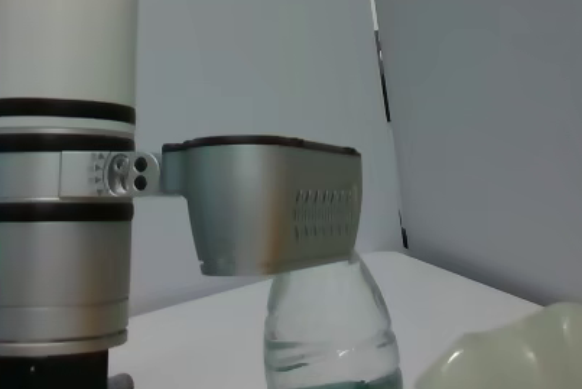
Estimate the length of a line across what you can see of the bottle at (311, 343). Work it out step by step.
Actual size ~ 5.7 cm
Edges: (264, 348), (395, 336)
Apparent size = sqrt((395 - 264)**2 + (348 - 336)**2) = 132 px
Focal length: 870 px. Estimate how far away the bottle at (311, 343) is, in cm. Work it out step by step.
Depth = focal length * actual size / apparent size = 870 * 5.7 / 132 = 37.6 cm
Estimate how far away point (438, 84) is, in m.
0.809
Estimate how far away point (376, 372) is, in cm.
37.1
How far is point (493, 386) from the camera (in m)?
0.486
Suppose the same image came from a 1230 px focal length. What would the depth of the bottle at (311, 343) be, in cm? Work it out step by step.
Depth = focal length * actual size / apparent size = 1230 * 5.7 / 132 = 53.1 cm
